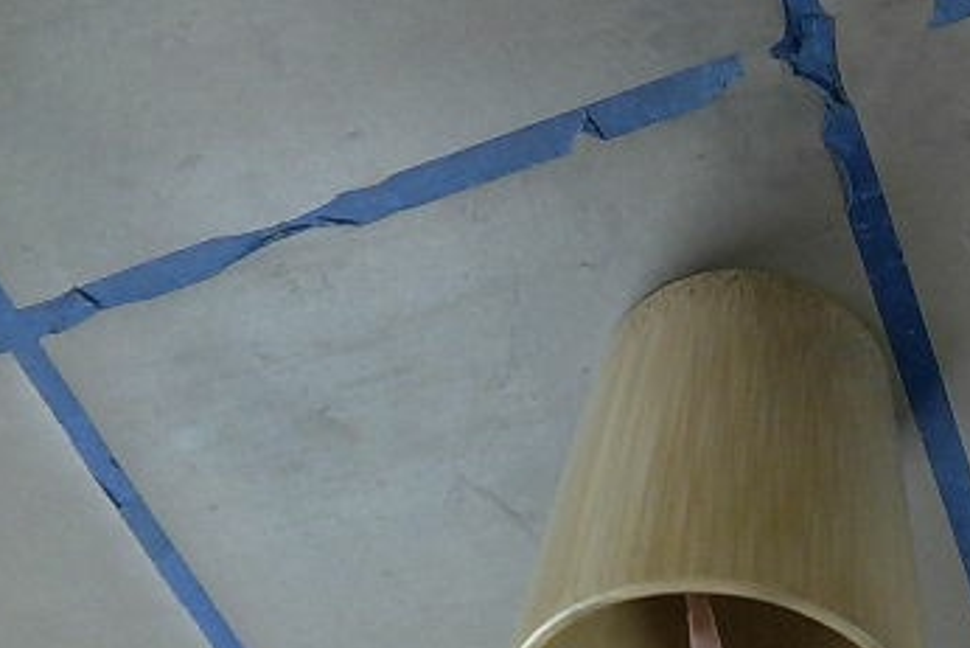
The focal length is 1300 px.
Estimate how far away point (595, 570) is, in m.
0.239
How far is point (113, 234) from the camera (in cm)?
35.2
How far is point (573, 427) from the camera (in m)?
0.367
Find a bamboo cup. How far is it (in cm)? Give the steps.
Position in the image: (735, 461)
Edges: (532, 586), (908, 544)
Apparent size = √((908 − 532)² + (586 − 544)²) = 378 px
True size ≈ 8.0 cm
Depth = focal length × true size ÷ apparent size = 1300 × 8.0 ÷ 378 = 27.5 cm
